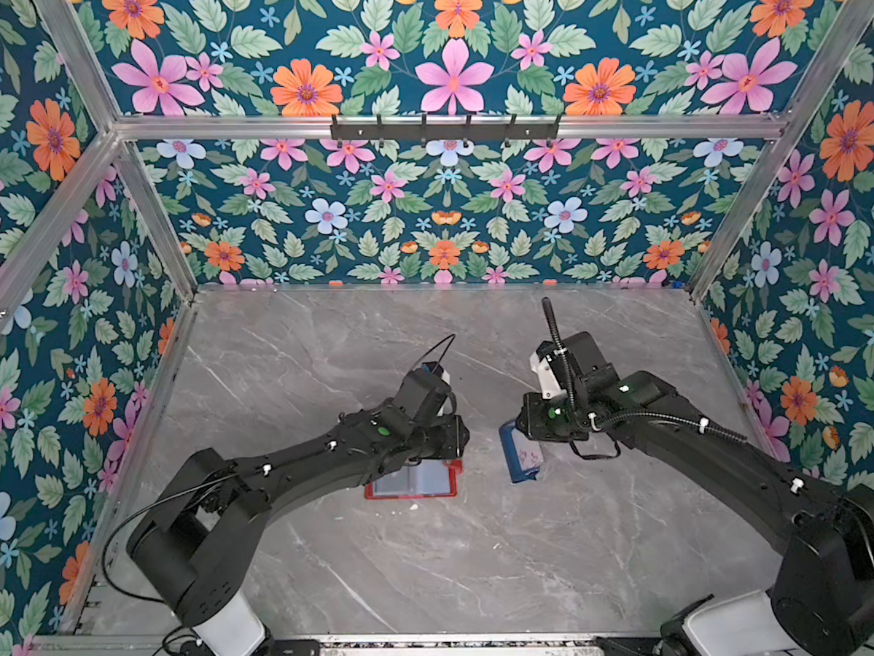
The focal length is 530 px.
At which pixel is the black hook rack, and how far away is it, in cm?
(338, 132), 93.4 cm
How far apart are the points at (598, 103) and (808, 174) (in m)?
0.383
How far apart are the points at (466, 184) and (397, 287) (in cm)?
31.1
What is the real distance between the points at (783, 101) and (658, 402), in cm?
69.6
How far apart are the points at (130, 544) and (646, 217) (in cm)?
107.5
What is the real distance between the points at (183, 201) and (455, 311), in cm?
61.6
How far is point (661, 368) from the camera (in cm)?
109.1
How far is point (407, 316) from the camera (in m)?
1.185
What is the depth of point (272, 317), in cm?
118.9
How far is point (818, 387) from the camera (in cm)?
91.3
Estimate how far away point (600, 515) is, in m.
0.905
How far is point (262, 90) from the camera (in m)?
0.914
